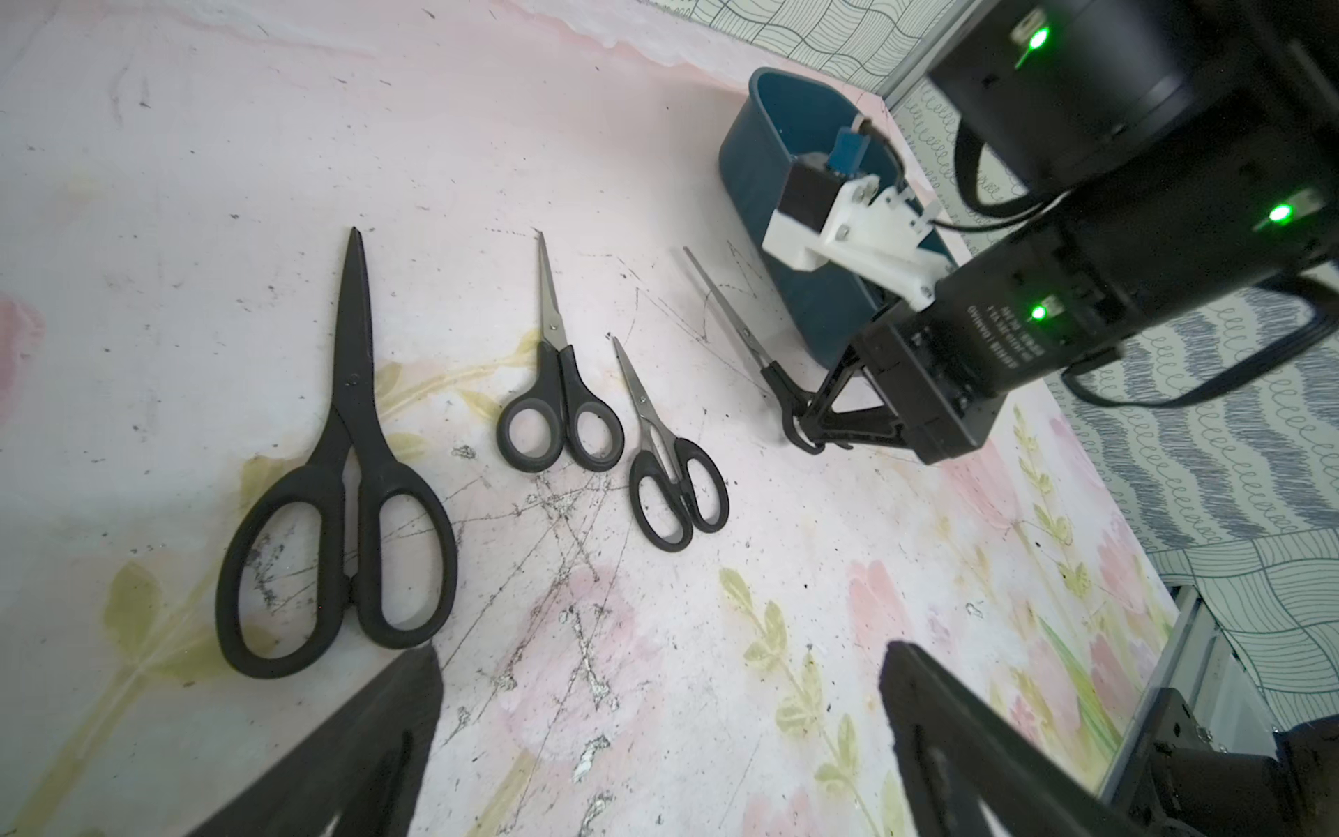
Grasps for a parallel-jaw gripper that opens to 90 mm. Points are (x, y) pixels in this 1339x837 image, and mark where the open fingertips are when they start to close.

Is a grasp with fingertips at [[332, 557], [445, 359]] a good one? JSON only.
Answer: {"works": false, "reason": "finger_hits_object"}

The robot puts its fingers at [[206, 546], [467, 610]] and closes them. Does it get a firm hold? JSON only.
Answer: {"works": true}

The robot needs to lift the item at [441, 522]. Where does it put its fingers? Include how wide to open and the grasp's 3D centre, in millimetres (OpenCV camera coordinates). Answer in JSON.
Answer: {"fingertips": [[292, 410], [423, 433]], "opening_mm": 47, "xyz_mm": [-123, 6, 193]}

